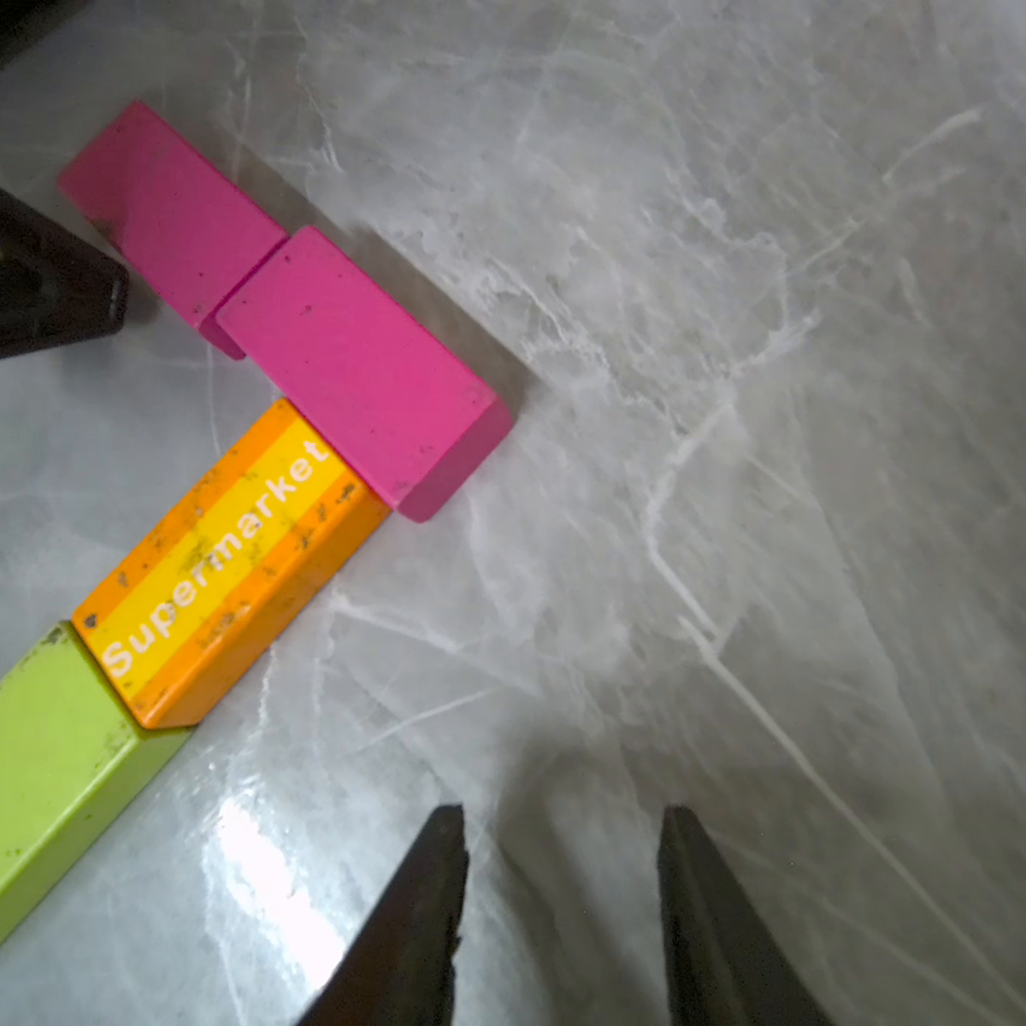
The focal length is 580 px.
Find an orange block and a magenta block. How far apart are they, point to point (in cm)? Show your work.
Orange block: at (221, 574), depth: about 11.0 cm
Magenta block: at (170, 211), depth: about 13.1 cm
Gap in the image plane: about 7.9 cm
Depth gap = 13.1 - 11.0 = 2.1 cm
Total distance = sqrt(gap in the image plane^2 + depth gap^2) = sqrt(7.9^2 + 2.1^2) = 8.2 cm
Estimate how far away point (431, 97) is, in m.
0.148
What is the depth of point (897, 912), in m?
0.097
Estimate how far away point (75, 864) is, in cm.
11.6
